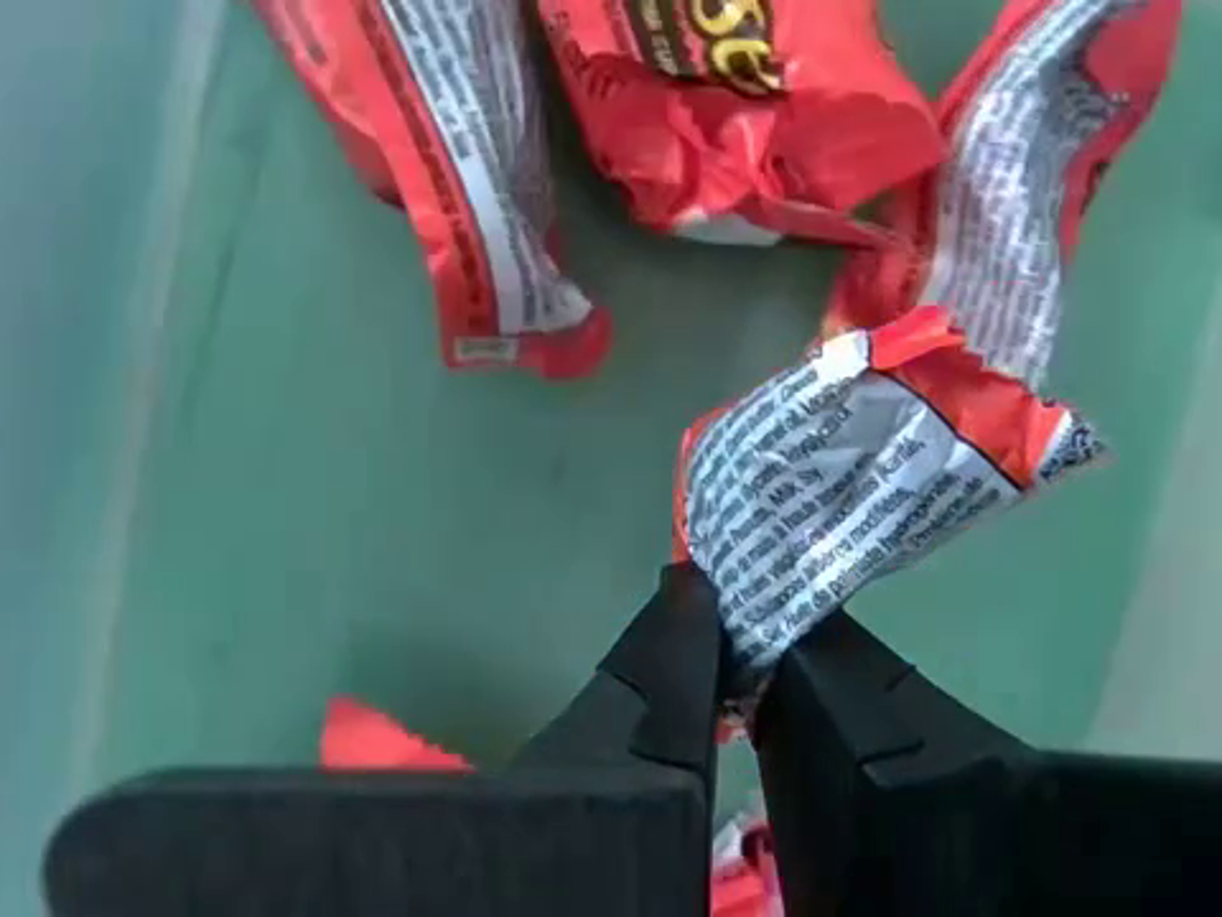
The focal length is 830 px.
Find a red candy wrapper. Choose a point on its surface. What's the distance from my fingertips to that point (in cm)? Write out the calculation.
Where the fingertips would meet: pixel (733, 610), depth ≈ 11.0 cm
Red candy wrapper: pixel (757, 118), depth ≈ 10.3 cm
Forward = object depth − fingertip depth = 10.3 − 11.0 = -0.7 cm
Right of the fingertips ≈ 0.2 cm
Down from the fingertips ≈ -6.2 cm
Total distance = √(forward² + right² + down²) = √((-0.7)² + 0.2² + (-6.2)²) = 6.2 cm
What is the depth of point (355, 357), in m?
0.13
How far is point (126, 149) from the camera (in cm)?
11.9
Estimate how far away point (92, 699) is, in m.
0.13
